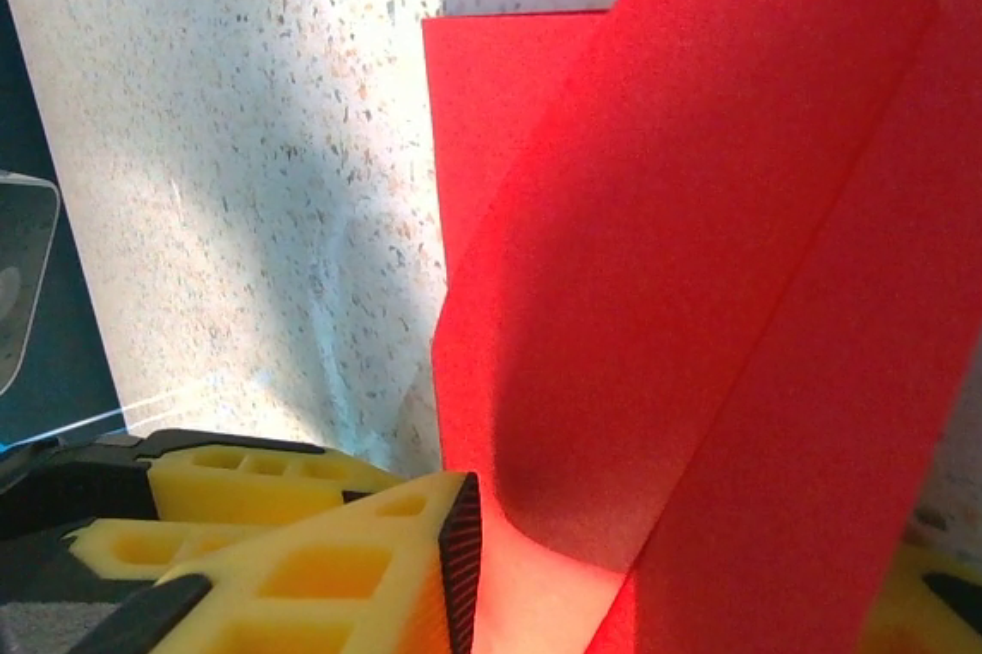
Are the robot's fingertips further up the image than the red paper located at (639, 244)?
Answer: No.
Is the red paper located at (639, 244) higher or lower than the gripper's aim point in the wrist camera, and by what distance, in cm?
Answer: Up by 4.0 cm.
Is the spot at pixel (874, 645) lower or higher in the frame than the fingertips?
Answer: Lower.
